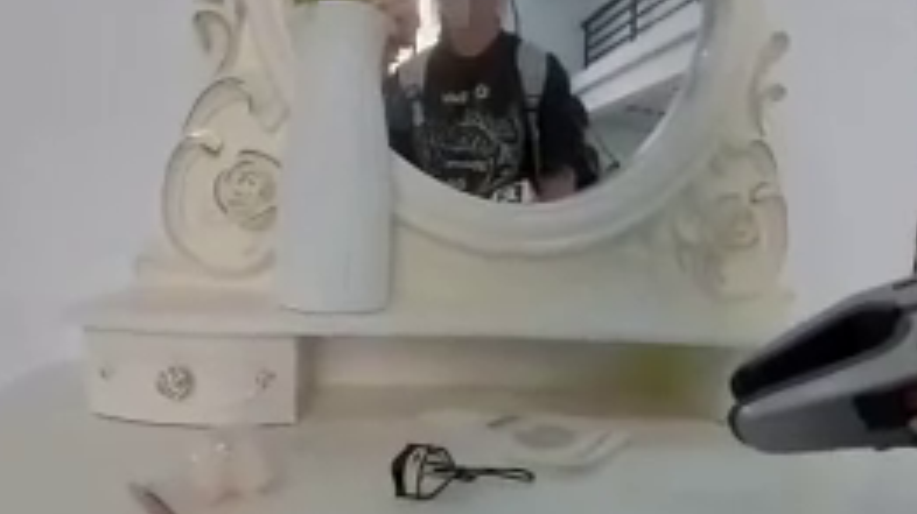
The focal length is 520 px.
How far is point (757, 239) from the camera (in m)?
0.534
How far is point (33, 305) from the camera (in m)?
0.473
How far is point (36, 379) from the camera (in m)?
0.437
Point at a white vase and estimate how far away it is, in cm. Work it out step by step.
Location: (330, 239)
Opposite edges: (288, 157), (390, 157)
Apparent size = 390 − 288 = 102 px
True size ≈ 7.8 cm
Depth = focal length × true size / apparent size = 520 × 7.8 / 102 = 39.8 cm
